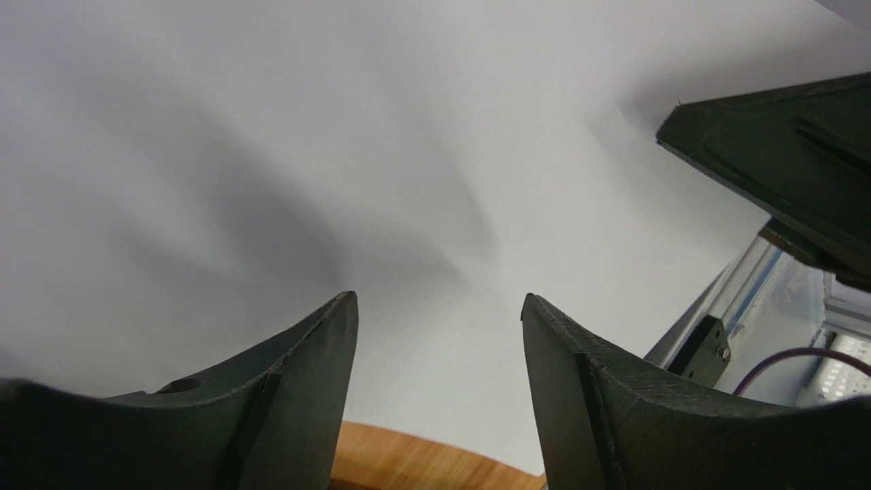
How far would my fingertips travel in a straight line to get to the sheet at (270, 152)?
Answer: 72 mm
